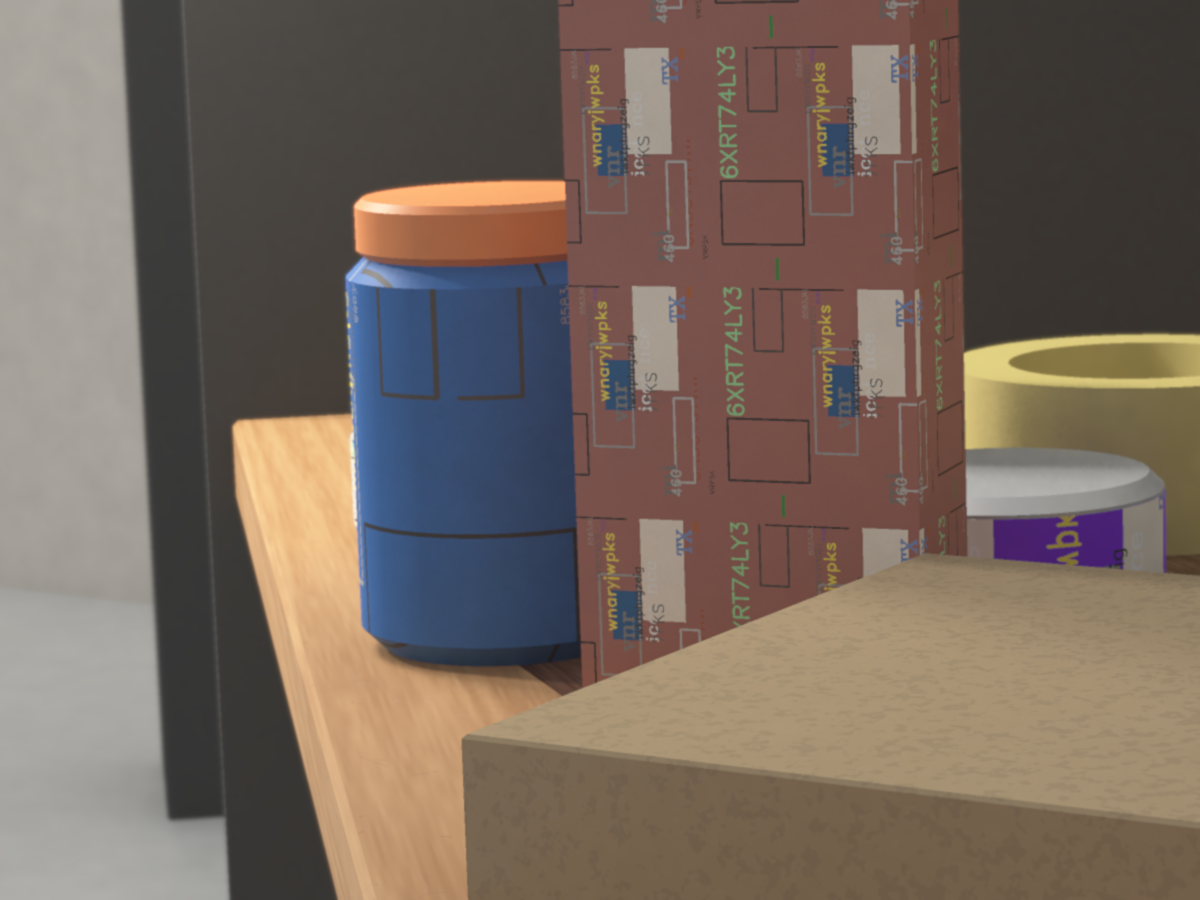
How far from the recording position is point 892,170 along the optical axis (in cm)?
79.0

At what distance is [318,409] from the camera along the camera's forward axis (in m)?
1.329

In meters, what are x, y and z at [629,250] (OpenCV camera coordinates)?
(0.007, -0.045, 0.817)

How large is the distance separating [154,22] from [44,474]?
59.19 inches

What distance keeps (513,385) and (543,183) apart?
75 mm

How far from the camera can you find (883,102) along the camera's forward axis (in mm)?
788

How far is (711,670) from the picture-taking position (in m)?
0.689

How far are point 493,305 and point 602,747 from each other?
26.9cm

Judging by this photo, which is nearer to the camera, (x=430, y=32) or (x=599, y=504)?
(x=599, y=504)

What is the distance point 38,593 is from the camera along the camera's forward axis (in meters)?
5.220

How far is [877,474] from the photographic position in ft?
2.634

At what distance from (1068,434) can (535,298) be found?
7.91 inches

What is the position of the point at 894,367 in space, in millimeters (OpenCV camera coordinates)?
(65, -18, 797)

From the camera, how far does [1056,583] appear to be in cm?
75.9

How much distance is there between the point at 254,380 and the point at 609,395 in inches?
20.32

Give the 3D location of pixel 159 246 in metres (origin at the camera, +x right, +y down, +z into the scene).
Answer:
(-0.469, -0.217, 3.843)

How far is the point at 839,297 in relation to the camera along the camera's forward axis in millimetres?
799

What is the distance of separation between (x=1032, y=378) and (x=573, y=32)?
0.267 meters

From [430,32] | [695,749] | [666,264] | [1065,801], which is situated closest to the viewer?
[1065,801]

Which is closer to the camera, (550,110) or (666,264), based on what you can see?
(666,264)

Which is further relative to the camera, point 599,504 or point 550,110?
point 550,110

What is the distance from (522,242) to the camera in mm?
888

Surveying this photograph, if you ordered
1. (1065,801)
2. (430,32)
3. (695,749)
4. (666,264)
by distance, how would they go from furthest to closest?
(430,32) > (666,264) > (695,749) > (1065,801)
